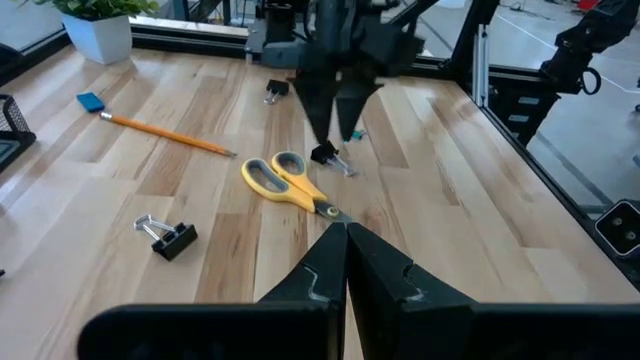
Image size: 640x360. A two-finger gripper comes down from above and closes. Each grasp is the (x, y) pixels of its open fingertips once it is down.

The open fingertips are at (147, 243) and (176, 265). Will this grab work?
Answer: Yes

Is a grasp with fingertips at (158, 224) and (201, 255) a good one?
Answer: Yes

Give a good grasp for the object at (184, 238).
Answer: [[159, 231], [192, 253]]

